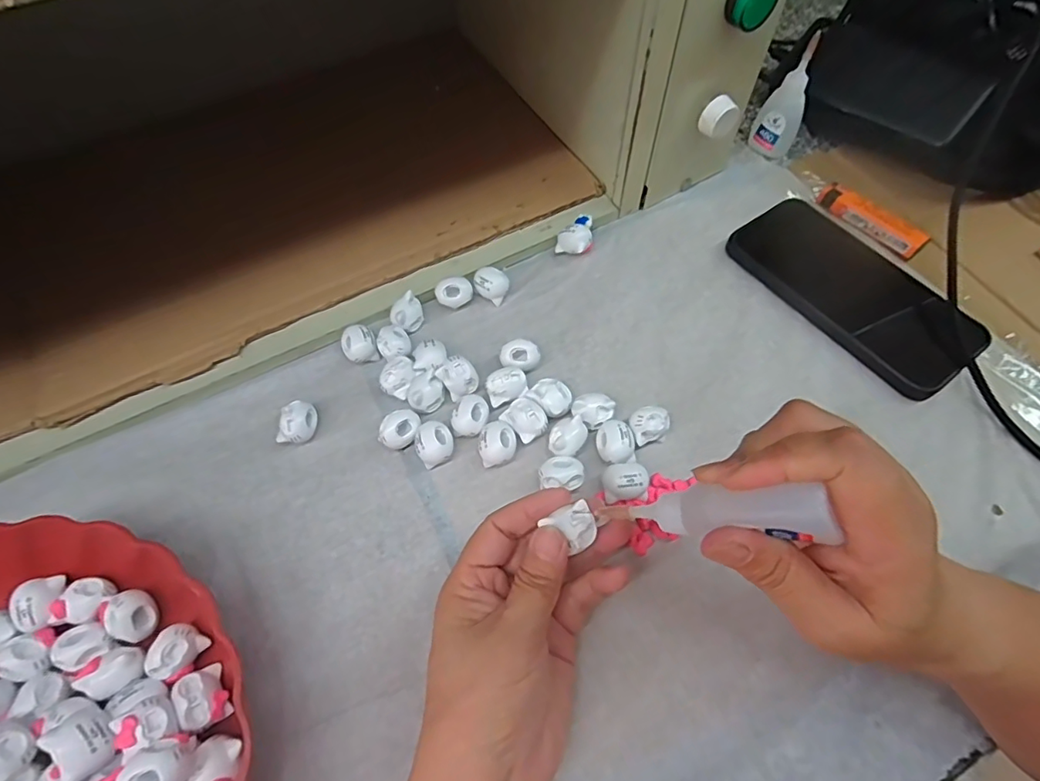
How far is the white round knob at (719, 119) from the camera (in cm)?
35.9
